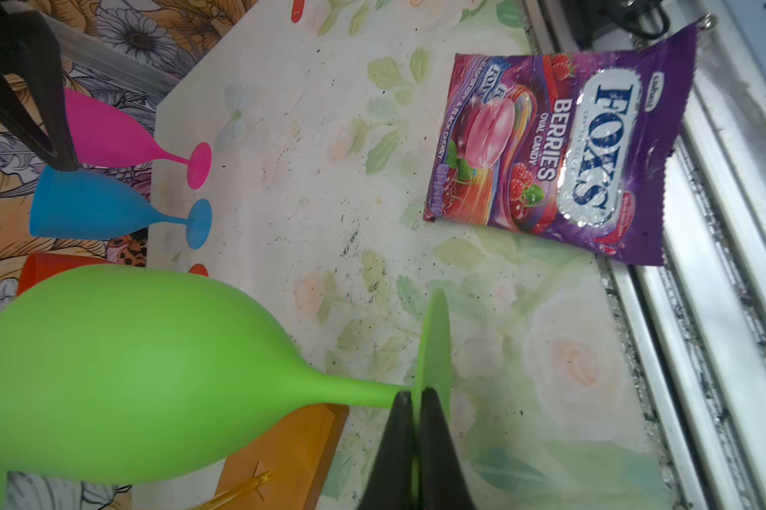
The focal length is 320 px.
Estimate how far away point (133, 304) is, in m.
0.105
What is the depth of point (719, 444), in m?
0.173
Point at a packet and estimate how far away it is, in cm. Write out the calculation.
Location: (559, 130)
Edges: (446, 107), (672, 145)
Apparent span = √((672 − 446)² + (145 − 107)²) = 229 px
Actual span ≈ 15.5 cm
Distance = focal length × actual span / apparent span = 320 × 15.5 / 229 = 21.7 cm
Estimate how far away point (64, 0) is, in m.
0.543
